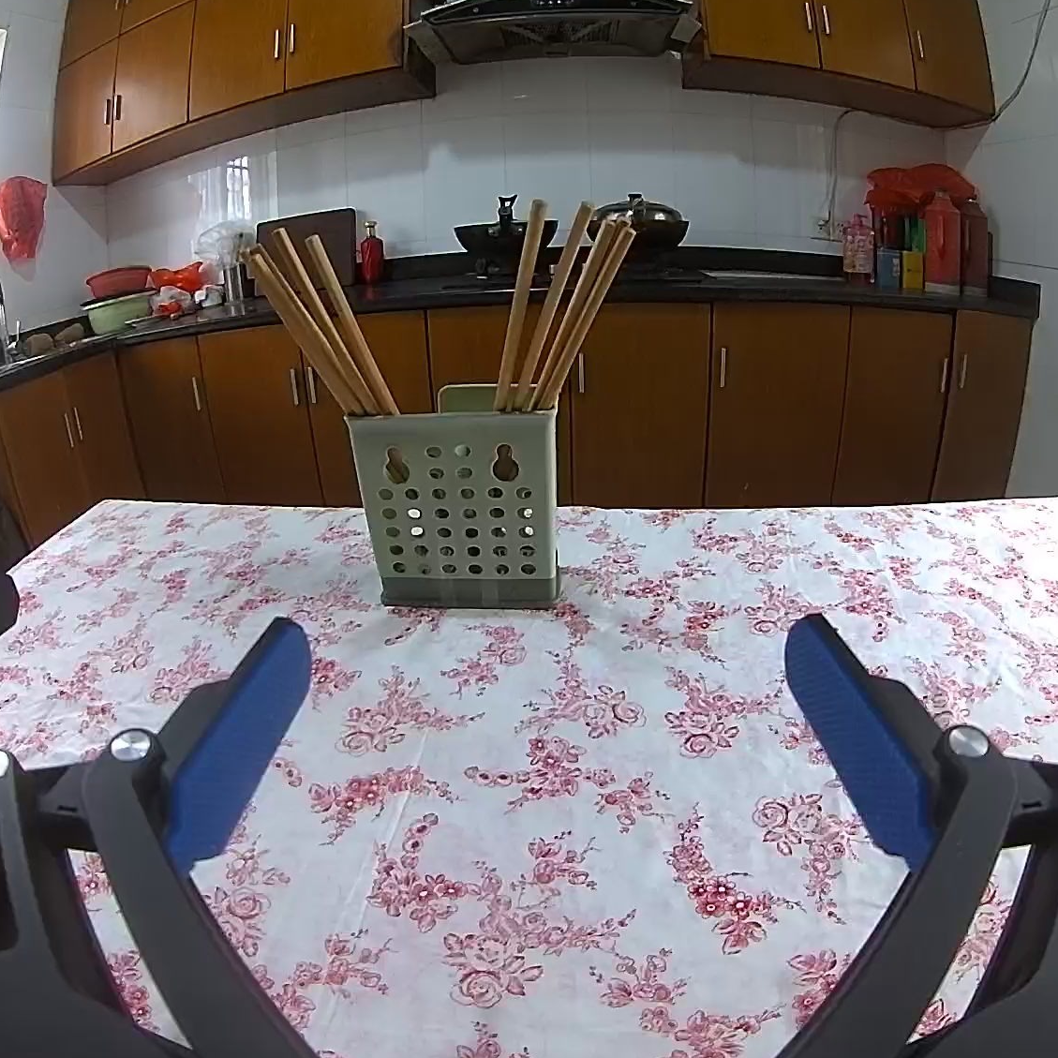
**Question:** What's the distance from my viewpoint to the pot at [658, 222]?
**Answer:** 151.3 cm

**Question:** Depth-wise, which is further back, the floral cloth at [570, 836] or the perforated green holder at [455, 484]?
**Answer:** the perforated green holder

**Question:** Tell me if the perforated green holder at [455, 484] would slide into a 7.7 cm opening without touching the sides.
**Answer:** nope

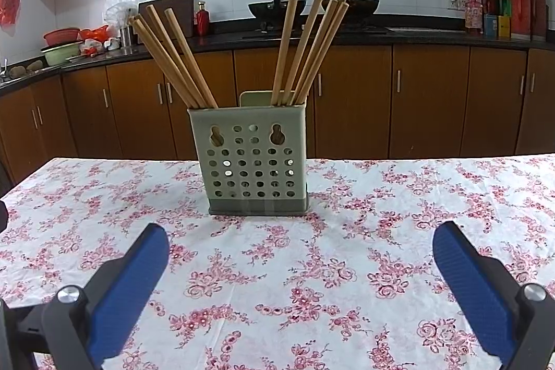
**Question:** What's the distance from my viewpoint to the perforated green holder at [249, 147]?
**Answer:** 35.4 cm

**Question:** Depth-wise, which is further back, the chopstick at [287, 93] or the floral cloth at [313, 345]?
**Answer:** the chopstick

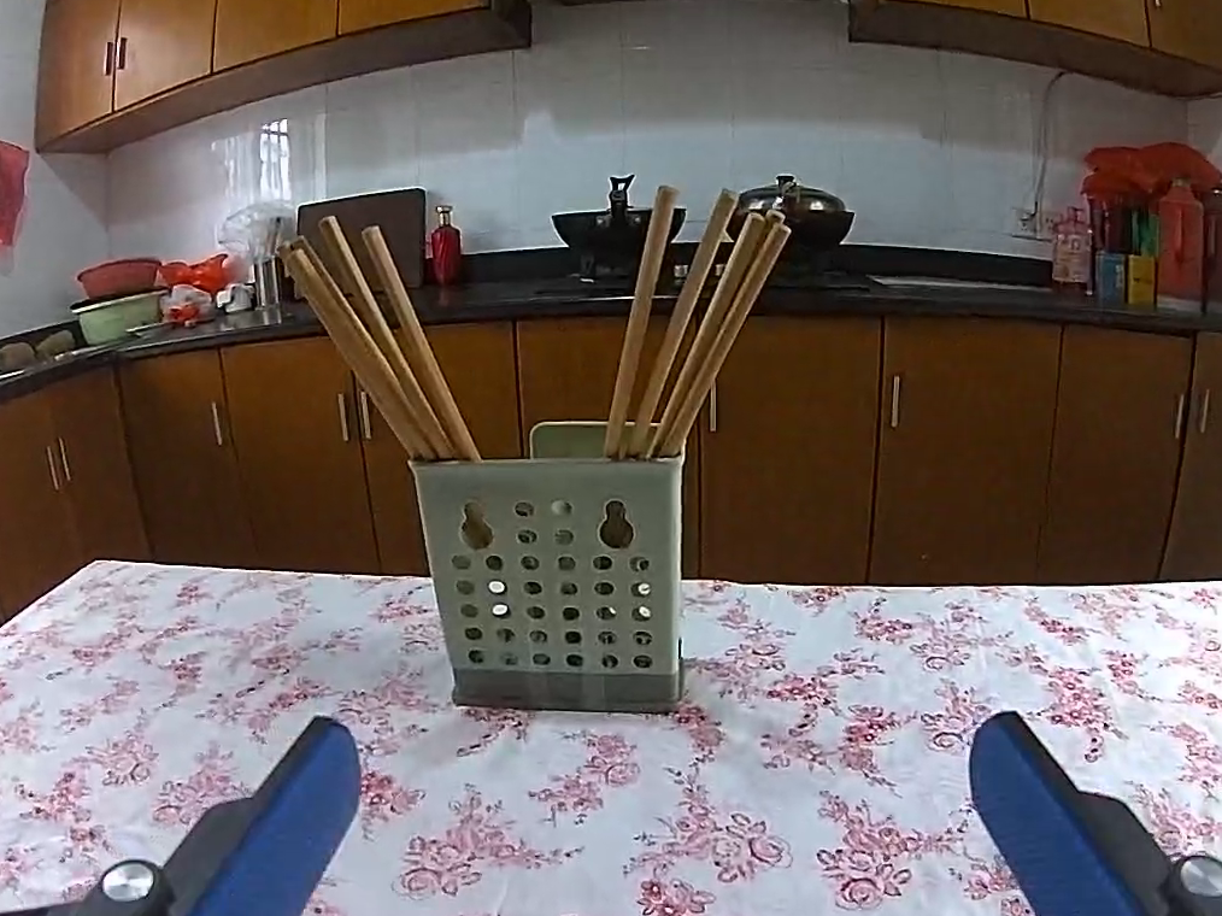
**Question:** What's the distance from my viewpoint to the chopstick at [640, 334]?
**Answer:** 28.9 cm

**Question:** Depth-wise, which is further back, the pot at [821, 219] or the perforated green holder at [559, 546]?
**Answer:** the pot

